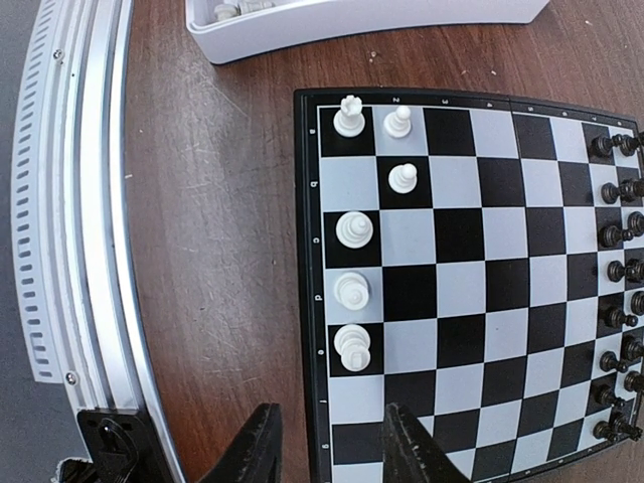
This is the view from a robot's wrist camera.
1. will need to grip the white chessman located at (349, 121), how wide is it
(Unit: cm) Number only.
1.7
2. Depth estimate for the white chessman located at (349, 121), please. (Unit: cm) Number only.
18.3
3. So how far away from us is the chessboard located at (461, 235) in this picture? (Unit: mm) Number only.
189
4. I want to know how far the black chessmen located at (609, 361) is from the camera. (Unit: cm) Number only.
18.0
